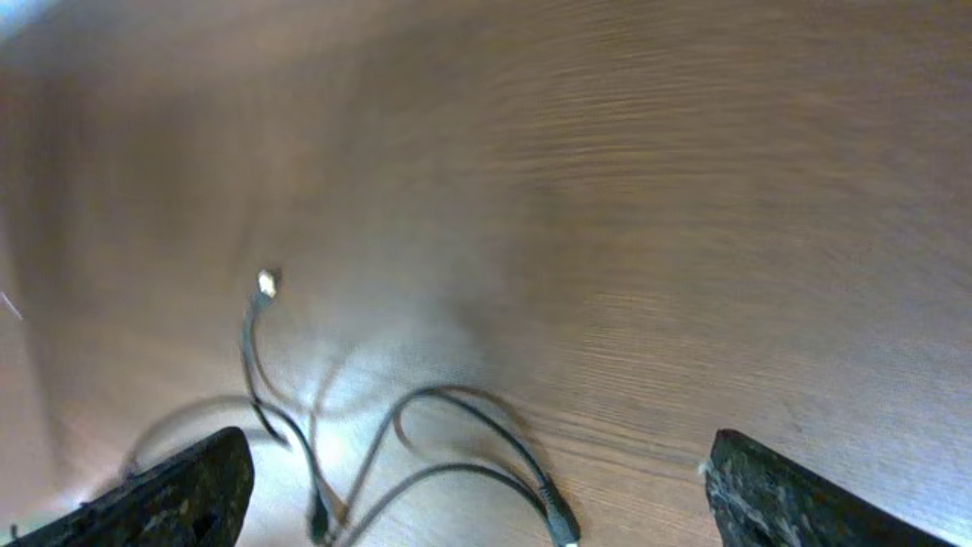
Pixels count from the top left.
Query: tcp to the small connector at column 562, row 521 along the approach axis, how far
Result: It's 15.5 cm.
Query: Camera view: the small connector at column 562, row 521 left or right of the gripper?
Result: The answer is right.
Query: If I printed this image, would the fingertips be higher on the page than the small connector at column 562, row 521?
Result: Yes.
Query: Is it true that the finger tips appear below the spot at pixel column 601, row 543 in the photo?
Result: No.
